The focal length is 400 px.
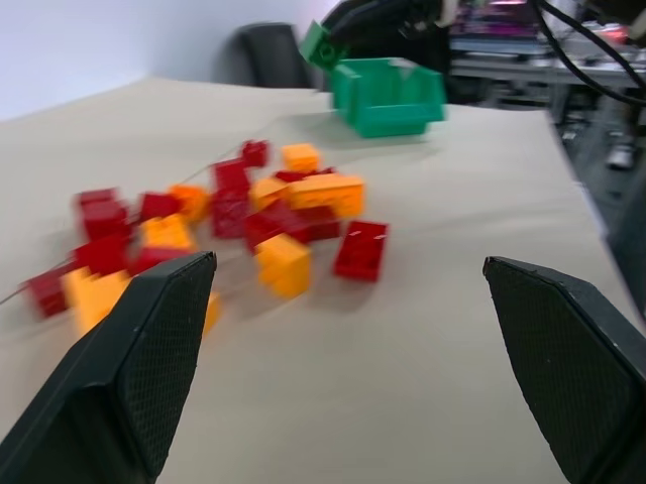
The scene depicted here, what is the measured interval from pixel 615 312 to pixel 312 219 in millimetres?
252

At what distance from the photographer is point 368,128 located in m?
0.526

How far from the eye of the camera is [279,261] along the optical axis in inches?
9.84

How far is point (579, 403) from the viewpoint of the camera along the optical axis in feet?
0.214

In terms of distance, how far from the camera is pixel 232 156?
0.484 meters

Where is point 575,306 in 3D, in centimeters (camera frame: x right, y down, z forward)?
(4.4, 1.1, 6.9)

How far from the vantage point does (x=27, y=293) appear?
0.236m

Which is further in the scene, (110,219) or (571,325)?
(110,219)

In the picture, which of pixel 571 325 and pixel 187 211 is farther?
pixel 187 211

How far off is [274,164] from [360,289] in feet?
0.796

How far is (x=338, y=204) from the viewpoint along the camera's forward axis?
13.28 inches

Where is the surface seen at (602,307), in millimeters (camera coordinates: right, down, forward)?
(49, 11, 68)

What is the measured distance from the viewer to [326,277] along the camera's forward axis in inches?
11.02

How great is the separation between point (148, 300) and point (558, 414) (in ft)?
0.246

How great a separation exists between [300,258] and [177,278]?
173mm

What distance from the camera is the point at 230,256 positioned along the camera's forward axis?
1.001 feet

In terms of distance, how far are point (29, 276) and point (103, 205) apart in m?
0.072

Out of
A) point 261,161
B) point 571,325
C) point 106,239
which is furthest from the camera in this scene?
point 261,161

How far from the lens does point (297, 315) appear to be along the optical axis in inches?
9.74

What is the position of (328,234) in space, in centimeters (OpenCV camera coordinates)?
(0.4, -0.7, 32.0)

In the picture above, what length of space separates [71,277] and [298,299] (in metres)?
0.138

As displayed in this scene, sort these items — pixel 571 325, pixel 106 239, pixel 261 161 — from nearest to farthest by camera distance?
pixel 571 325 → pixel 106 239 → pixel 261 161

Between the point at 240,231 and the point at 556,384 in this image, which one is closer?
the point at 556,384
